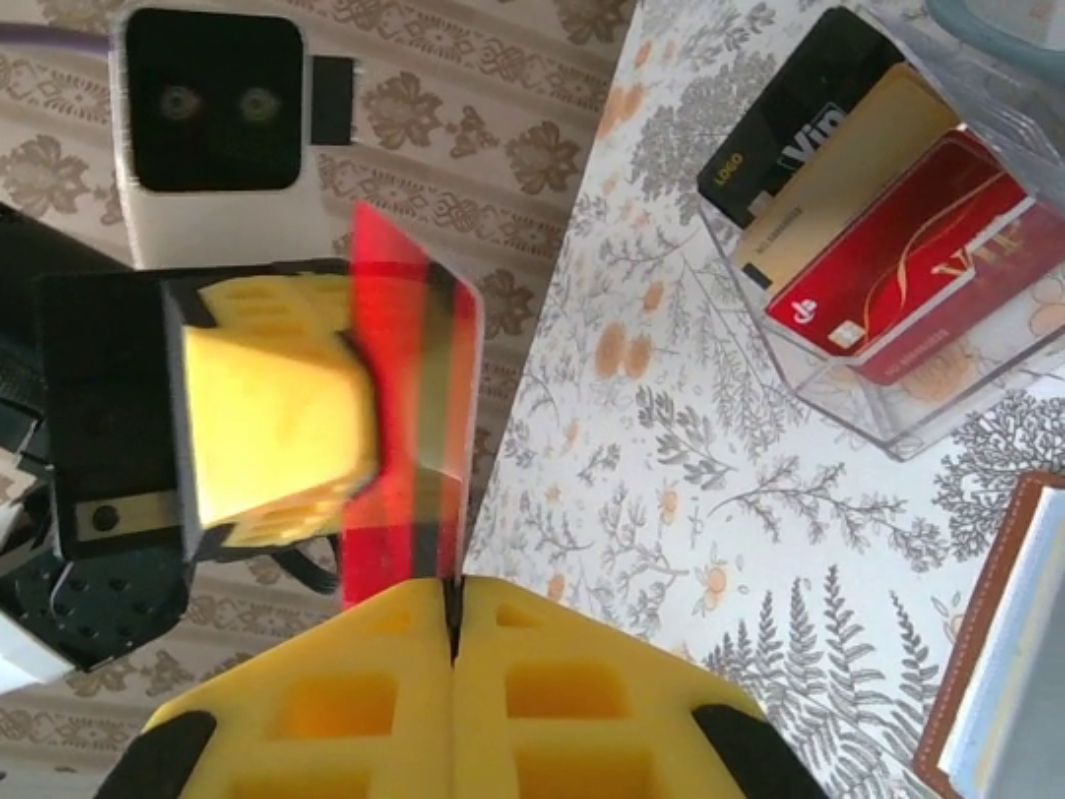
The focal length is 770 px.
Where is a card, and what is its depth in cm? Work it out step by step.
Pixel: (841, 60)
Edges: (711, 201), (870, 27)
Size in the image = sqrt((870 - 711)^2 + (201 - 27)^2) = 236 px
Actual size ≈ 8.6 cm
Depth = focal length * actual size / size in the image = 770 * 8.6 / 236 = 28.1 cm
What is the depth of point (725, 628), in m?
0.348
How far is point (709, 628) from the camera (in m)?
0.359
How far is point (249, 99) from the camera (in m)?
0.181
